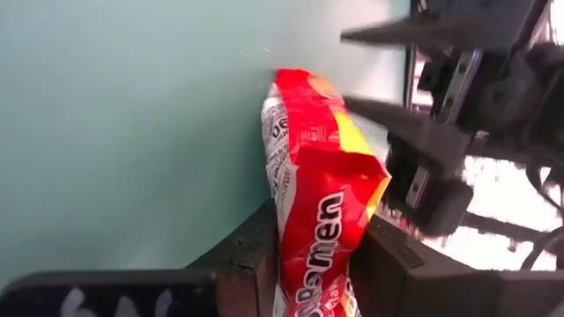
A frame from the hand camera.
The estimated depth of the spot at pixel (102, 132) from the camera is 80 millimetres.
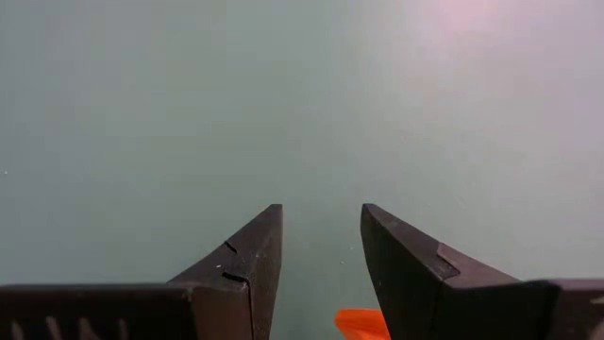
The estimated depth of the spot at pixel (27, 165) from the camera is 126 millimetres.
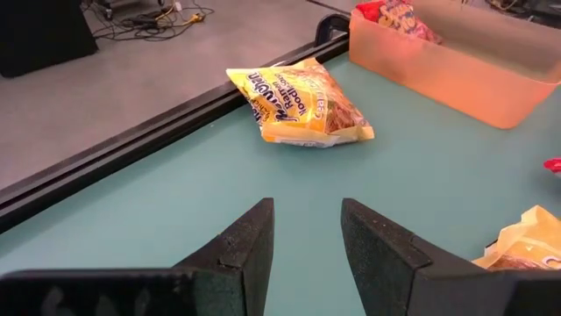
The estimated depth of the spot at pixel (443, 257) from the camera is 62 millimetres.
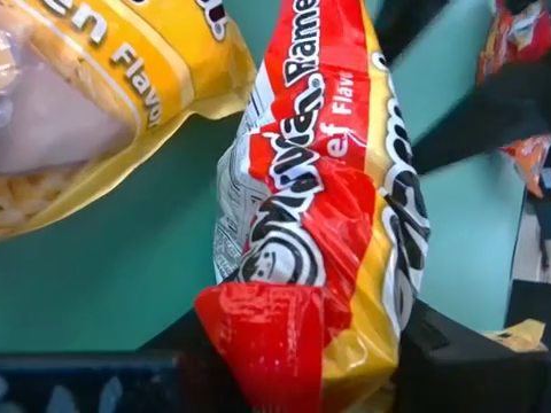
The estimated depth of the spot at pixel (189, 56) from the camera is 92 millimetres.
